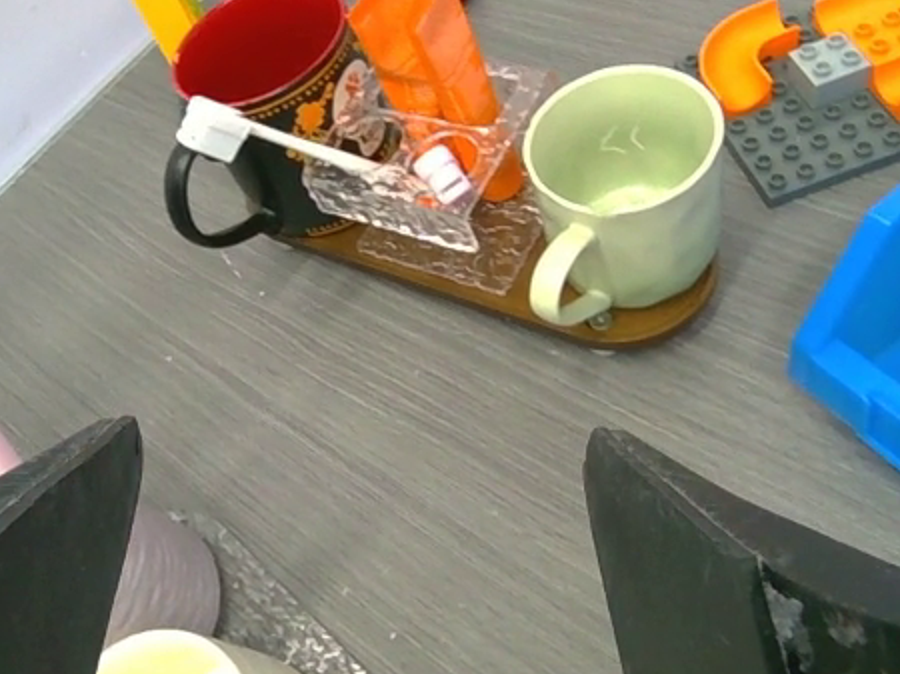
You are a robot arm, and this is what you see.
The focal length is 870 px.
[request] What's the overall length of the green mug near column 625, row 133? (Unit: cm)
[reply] ~11.5 centimetres.
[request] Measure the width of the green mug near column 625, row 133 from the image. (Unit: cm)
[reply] ~7.8 centimetres.
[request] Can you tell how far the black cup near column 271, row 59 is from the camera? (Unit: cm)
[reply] ~53.2 centimetres.
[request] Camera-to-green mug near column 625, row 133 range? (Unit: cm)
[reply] ~43.2 centimetres.
